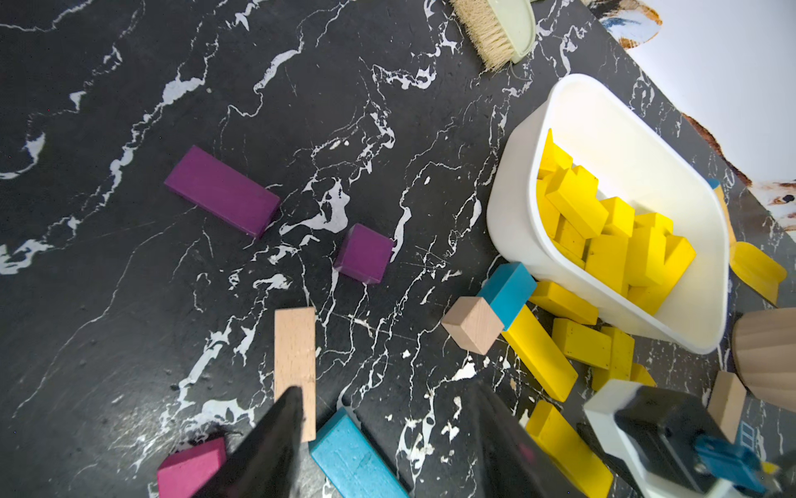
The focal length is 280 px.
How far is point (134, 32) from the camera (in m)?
0.18
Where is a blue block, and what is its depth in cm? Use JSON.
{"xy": [510, 287], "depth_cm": 22.3}
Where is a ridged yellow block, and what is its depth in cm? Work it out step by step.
Location: (551, 296)
Edge pixels: (536, 288), (596, 321)
Size in pixels = √((596 - 536)² + (321 - 288)²) = 68 px
Real size ≈ 6.2 cm
Distance from the camera = focal length × real size / size in pixels = 280 × 6.2 / 68 = 25.5 cm
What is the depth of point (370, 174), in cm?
22.5
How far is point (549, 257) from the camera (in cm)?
19.7
